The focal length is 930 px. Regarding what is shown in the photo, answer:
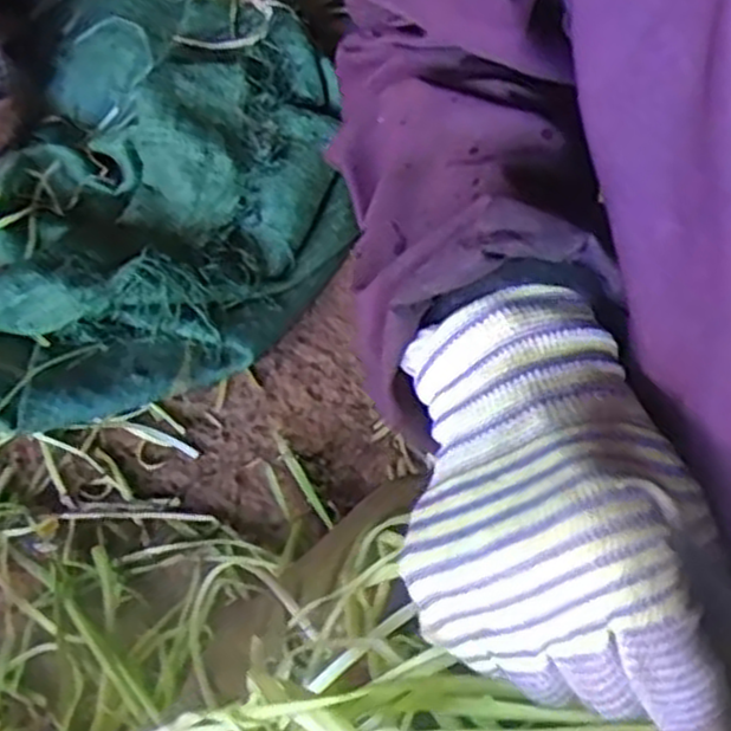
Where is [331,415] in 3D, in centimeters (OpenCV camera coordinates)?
(-2.6, 3.9, 72.9)

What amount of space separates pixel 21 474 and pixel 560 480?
577mm

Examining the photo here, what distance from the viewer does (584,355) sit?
284mm

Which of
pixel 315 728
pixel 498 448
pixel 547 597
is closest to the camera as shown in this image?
pixel 547 597

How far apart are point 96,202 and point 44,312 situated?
14.6 cm

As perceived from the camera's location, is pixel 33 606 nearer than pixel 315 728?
No

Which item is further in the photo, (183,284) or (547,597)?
(183,284)

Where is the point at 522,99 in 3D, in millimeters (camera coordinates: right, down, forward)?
(58, -97, 339)

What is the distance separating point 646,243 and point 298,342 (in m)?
0.540

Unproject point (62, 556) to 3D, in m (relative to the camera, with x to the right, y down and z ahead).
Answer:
(-0.217, 0.137, 0.681)

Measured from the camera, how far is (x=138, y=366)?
75.1 cm

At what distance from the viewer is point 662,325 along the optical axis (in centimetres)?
26.0

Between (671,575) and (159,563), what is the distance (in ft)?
1.630

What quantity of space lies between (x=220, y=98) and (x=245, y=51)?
0.057m

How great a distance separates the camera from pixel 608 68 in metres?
0.252

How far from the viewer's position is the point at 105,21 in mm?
913

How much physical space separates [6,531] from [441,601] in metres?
0.522

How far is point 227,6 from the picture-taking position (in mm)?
920

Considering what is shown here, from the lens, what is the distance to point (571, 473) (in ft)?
0.796

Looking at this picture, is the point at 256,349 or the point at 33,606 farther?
the point at 256,349

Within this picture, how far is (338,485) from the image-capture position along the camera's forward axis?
69.8cm

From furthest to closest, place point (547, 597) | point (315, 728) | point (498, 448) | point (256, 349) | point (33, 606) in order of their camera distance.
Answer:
point (256, 349) > point (33, 606) > point (315, 728) > point (498, 448) > point (547, 597)

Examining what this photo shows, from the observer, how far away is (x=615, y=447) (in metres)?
0.251
